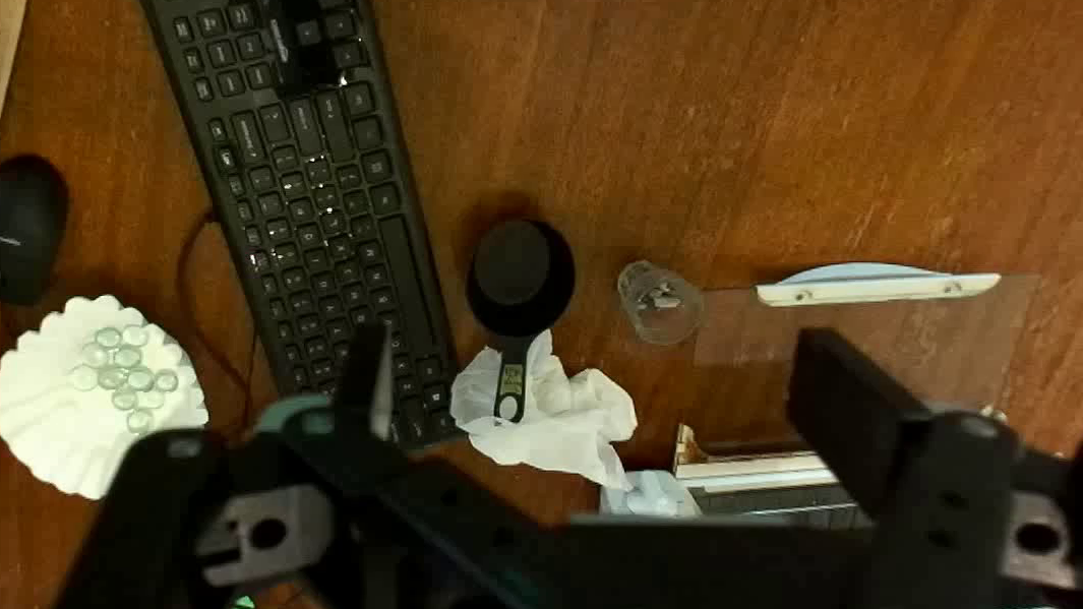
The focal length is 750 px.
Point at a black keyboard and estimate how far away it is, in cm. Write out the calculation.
Pixel: (299, 159)
Edges: (211, 195), (400, 130)
Span in pixels = √((400 - 211)² + (195 - 130)²) = 200 px
Physical span ≈ 13.5 cm
Depth = focal length × physical span / span in pixels = 750 × 13.5 / 200 = 50.6 cm
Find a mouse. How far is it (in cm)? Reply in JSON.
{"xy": [13, 231], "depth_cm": 49.6}
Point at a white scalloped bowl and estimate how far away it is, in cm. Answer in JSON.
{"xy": [85, 404], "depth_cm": 56.7}
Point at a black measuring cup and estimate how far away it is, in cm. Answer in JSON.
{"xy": [520, 277], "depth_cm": 56.7}
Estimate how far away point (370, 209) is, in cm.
52.3
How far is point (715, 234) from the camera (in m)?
0.57
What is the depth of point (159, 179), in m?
0.52
